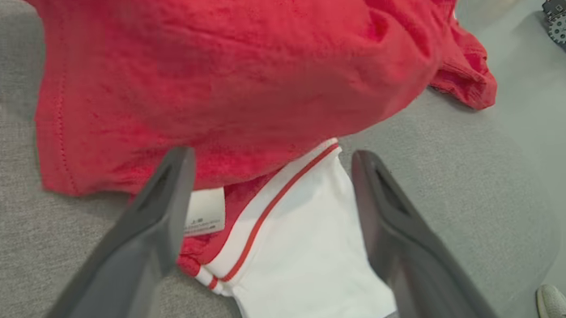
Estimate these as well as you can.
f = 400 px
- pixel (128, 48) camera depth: 135 mm
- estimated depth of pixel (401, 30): 146 mm
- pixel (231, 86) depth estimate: 133 mm
